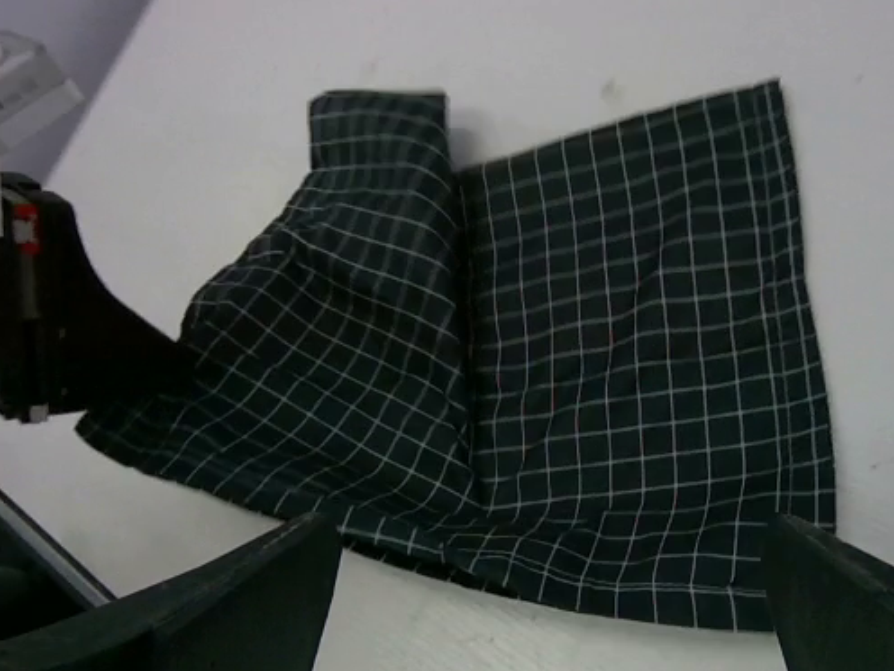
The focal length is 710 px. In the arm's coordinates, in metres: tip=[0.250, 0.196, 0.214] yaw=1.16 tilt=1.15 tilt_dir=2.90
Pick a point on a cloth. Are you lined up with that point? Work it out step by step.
Cloth: at (534, 367)
Going straight down, the gripper lands at: (700, 580)
Gap right in the picture ≈ -0.089 m
Gap up in the picture ≈ 0.121 m
Picture right, in the arm's axes = (cos(yaw), sin(yaw)) = (cos(1.16), sin(1.16)) = (0.399, 0.917)
Picture up, in the arm's axes = (-sin(yaw), cos(yaw)) = (-0.917, 0.399)
Move = gap right × picture right + gap up × picture up = -0.089 × (0.399, 0.917) + 0.121 × (-0.917, 0.399) = (-0.146, -0.033) m
Goal = tip + move = (0.250, 0.196) + (-0.146, -0.033) = (0.104, 0.163) m
Length of the move = √((-0.146)² + (-0.033)²) = 0.150 m
Lined up (within 0.02 m)? 0.150 ≥ 0.02, so no
